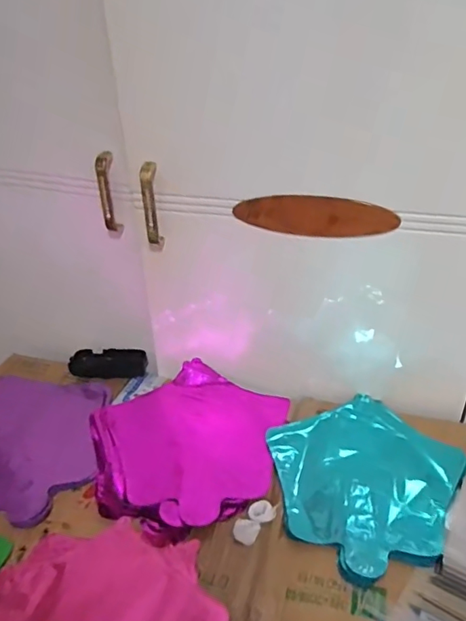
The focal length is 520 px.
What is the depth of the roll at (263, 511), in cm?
57.4
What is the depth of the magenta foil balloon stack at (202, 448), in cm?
66.1
